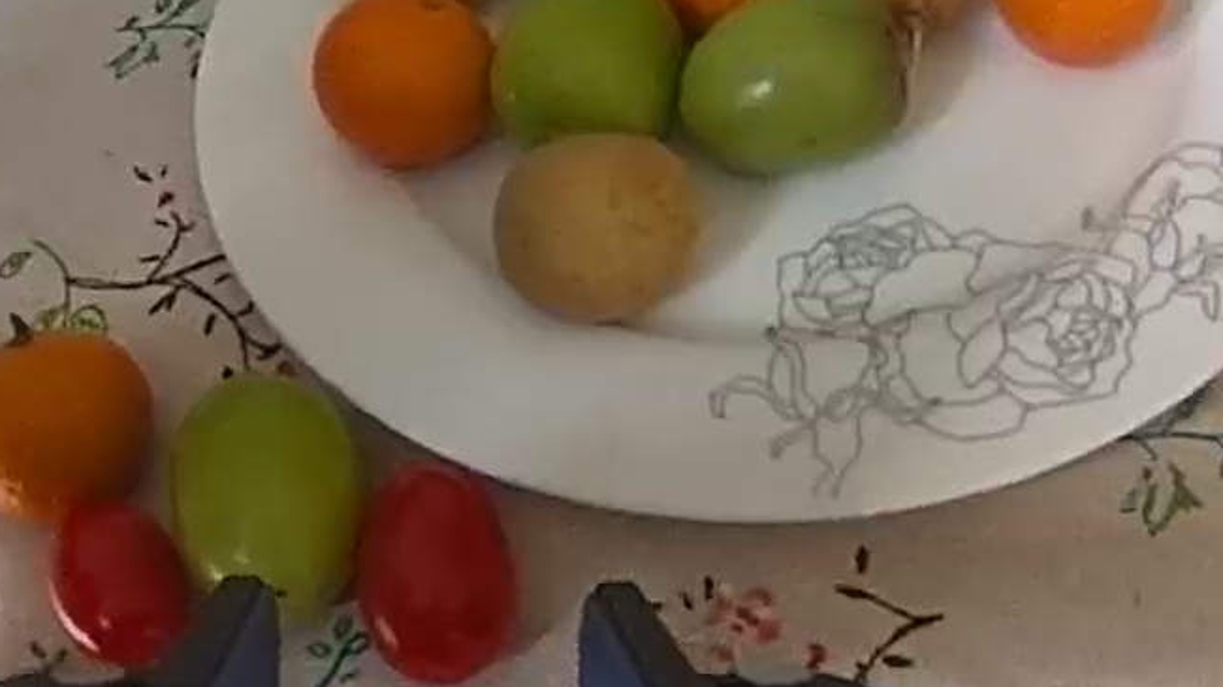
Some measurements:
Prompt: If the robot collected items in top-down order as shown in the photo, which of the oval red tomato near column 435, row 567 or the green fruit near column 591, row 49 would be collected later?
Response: the oval red tomato

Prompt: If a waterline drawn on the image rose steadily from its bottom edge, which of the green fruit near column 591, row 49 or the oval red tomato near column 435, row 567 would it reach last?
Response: the green fruit

